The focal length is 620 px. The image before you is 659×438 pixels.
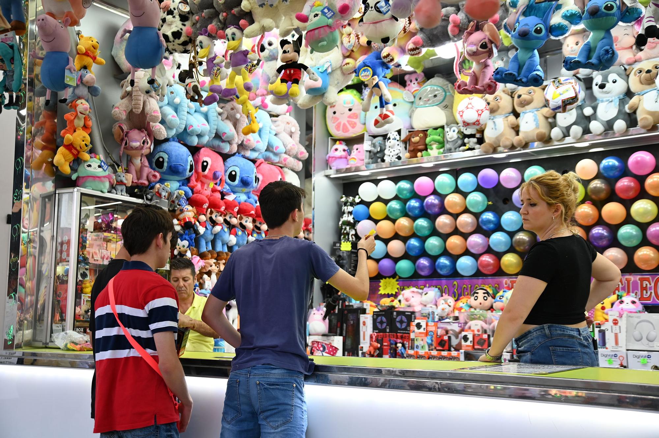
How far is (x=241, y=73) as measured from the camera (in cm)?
398

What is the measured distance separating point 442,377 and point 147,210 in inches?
46.5

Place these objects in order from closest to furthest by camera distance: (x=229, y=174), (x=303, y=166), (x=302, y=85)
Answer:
(x=302, y=85)
(x=229, y=174)
(x=303, y=166)

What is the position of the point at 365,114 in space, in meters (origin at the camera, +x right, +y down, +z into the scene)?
(0.40, -1.16, 6.86)

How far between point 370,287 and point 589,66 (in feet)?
15.6

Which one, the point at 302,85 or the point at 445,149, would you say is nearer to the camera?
the point at 302,85

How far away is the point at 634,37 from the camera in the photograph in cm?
508

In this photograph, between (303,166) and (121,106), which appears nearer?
(121,106)

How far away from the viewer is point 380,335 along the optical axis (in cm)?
519

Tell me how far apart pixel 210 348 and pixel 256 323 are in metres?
1.45

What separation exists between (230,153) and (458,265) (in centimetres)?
249

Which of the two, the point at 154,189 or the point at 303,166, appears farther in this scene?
the point at 303,166

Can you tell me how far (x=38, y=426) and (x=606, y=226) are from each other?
4.72 meters

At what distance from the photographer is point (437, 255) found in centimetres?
637

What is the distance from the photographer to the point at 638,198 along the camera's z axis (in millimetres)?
5422

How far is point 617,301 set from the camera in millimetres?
4922

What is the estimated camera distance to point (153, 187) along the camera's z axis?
5.21 m

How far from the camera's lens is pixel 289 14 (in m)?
3.30

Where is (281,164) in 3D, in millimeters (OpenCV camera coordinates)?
(-521, -600, 6781)

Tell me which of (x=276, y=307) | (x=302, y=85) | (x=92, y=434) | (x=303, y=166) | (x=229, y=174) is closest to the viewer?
(x=276, y=307)

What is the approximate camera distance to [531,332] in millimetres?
2277

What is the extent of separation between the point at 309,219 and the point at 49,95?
355cm

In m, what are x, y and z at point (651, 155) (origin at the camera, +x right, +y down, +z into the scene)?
(2.66, -0.52, 5.13)
